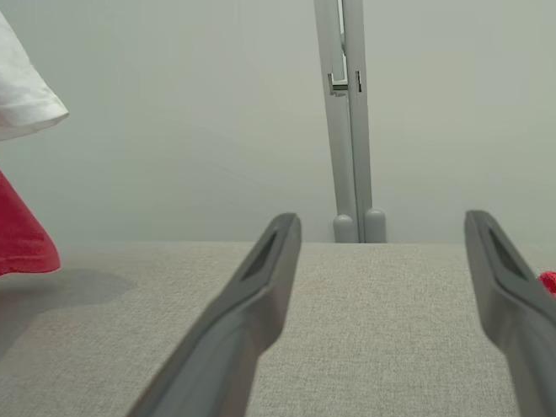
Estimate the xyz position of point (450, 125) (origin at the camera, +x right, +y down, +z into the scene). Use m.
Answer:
(0.279, -0.135, 0.638)

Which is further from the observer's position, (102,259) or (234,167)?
(234,167)

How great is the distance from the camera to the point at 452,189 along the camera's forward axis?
2.255 ft

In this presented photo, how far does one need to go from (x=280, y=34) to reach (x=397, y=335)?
498mm

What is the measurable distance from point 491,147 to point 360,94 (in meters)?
0.24

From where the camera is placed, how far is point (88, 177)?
0.85m

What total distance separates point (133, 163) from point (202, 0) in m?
0.32

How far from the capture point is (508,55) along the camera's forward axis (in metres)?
0.56

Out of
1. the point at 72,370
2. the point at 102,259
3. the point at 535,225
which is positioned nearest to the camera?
the point at 72,370

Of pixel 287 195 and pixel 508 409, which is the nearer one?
pixel 508 409

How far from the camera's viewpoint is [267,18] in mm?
633

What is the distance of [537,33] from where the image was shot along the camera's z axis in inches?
21.24

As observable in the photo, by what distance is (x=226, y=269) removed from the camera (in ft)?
1.45

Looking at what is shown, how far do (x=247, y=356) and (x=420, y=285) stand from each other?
0.32m

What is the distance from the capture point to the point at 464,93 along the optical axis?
0.61 meters

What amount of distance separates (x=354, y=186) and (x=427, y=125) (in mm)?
167

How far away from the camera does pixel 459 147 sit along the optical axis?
0.65 meters

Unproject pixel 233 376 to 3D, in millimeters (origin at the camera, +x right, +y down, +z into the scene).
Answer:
(-7, 27, 71)

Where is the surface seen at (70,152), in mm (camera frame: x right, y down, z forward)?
(-370, -102, 833)

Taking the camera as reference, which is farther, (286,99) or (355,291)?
(286,99)

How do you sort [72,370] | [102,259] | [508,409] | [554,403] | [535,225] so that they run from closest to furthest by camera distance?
1. [554,403]
2. [508,409]
3. [72,370]
4. [102,259]
5. [535,225]

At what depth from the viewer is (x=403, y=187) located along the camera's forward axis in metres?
0.71

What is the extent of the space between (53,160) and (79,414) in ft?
2.15
